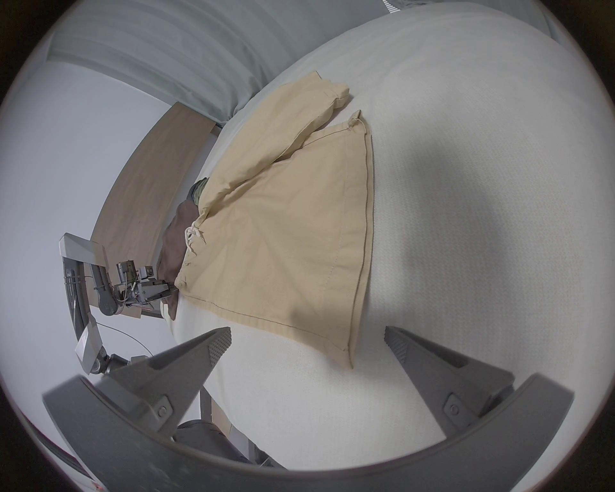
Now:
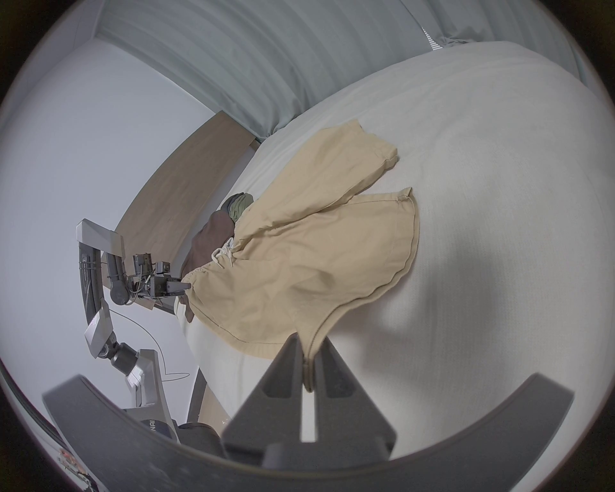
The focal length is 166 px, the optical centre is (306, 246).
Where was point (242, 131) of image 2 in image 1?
[201, 119]
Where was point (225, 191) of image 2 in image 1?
[190, 182]
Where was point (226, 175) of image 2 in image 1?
[190, 166]
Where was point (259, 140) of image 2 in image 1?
[220, 125]
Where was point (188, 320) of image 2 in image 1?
[172, 318]
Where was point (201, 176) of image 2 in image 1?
[165, 171]
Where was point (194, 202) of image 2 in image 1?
[162, 200]
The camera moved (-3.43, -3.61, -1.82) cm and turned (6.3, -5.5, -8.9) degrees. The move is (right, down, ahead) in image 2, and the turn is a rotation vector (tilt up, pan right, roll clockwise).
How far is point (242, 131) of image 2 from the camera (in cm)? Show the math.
In image 1: (201, 119)
Lens distortion: too large to triangulate
Depth by eye ≈ 117.8 cm
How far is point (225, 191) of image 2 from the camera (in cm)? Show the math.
In image 1: (190, 182)
Lens distortion: too large to triangulate
Depth by eye ≈ 108.7 cm
